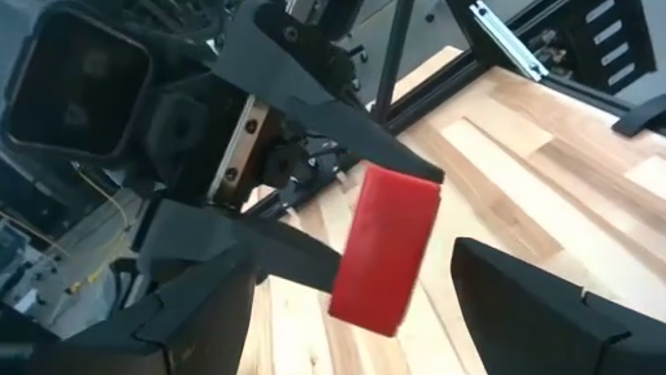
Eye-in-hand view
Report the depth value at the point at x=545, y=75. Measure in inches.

23.6 inches

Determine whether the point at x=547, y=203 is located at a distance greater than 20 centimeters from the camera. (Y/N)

Y

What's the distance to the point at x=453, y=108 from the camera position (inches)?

27.0 inches

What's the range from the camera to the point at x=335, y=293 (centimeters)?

9.9 centimeters

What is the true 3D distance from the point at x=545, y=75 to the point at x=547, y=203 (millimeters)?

249 millimeters

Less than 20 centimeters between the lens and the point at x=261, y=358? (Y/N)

N

